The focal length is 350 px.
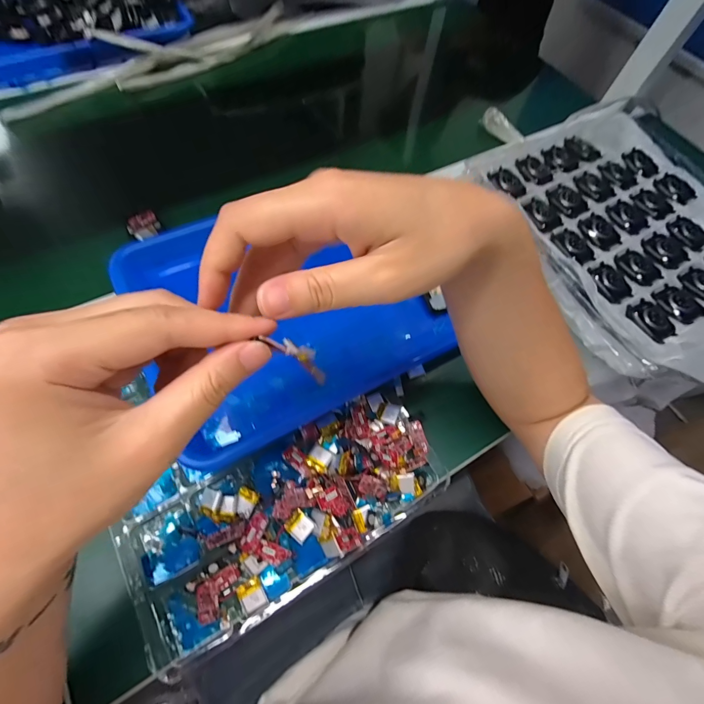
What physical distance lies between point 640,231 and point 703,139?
0.673 metres

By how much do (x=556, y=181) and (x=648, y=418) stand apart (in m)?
0.601

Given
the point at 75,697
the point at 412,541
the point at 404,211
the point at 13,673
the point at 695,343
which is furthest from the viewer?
the point at 412,541

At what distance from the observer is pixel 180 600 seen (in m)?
0.276

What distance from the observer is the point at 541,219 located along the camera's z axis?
1.299 ft

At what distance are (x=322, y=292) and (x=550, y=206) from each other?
38.2 centimetres

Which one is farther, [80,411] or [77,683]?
[77,683]

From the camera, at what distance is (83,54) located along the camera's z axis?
52.3 centimetres

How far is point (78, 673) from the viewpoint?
256mm

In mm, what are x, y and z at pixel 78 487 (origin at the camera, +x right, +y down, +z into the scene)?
(-86, 42, 110)

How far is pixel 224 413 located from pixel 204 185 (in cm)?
92.5

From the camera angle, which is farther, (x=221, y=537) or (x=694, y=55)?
(x=694, y=55)

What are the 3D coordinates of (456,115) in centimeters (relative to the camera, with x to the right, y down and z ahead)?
(27.5, -62.1, 92.5)

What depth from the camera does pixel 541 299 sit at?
0.221 meters

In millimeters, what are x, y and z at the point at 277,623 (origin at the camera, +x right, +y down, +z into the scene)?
(-92, 337, 437)

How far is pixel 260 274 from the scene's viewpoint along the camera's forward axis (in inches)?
6.54

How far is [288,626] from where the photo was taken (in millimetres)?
436

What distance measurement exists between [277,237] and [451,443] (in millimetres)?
296

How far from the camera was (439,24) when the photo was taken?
722 millimetres

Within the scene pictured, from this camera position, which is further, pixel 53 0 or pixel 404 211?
pixel 53 0

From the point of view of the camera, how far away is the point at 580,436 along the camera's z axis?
9.84 inches

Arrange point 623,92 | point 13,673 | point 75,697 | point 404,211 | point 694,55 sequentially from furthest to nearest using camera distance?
point 694,55
point 623,92
point 75,697
point 13,673
point 404,211

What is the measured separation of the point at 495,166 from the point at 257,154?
0.820 m
